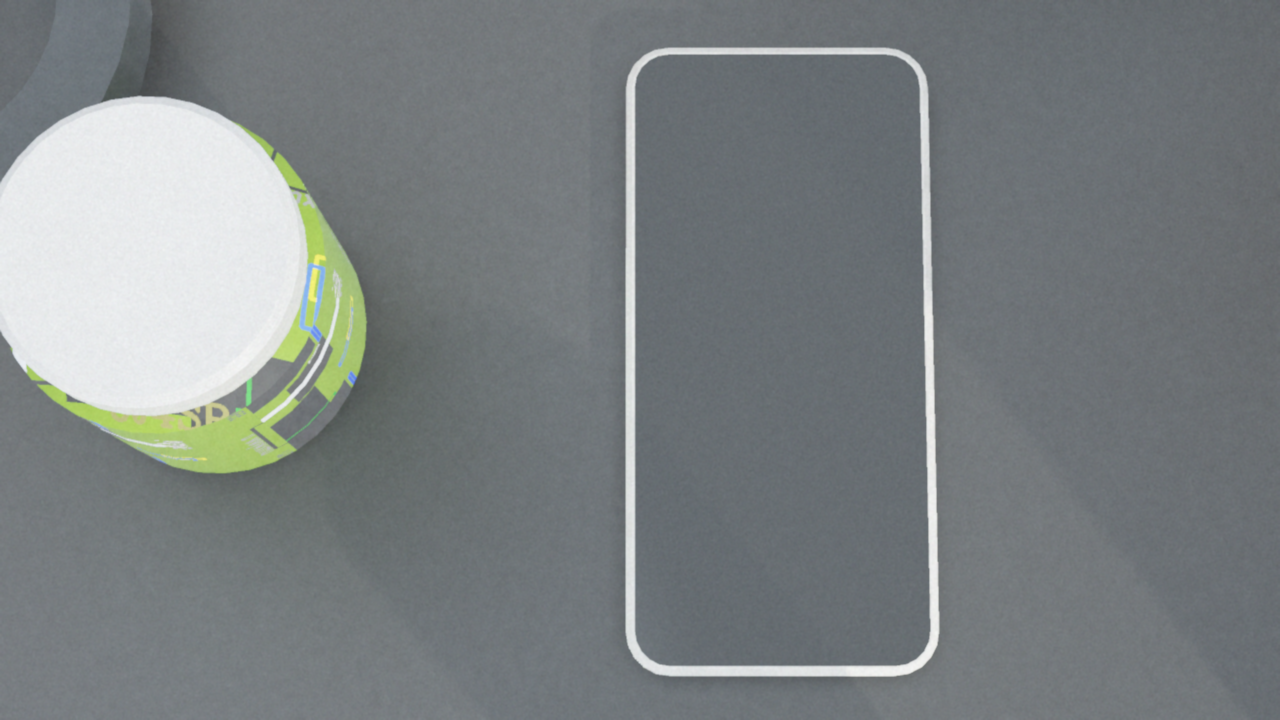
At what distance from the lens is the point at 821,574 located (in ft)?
1.808

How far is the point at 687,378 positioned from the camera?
55.9cm

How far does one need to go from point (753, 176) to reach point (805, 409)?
58mm

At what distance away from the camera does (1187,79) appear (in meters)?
0.579

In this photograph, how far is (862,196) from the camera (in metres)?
0.566

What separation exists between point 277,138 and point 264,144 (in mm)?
84

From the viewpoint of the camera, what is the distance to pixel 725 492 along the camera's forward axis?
1.818 feet

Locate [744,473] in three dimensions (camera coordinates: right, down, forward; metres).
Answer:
(0.025, 0.027, 0.555)

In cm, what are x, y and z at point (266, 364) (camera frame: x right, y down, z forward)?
(-7.7, 0.1, 48.4)

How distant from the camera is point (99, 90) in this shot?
1.816 ft

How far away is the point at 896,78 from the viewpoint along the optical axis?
0.570 m

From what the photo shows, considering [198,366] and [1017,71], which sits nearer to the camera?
[198,366]

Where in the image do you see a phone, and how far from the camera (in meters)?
(779, 364), 0.559 meters

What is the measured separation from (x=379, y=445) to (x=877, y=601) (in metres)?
0.124

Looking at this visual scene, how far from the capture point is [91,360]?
467 millimetres

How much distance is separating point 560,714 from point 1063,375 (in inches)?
5.72

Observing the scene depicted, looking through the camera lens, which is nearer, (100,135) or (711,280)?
(100,135)
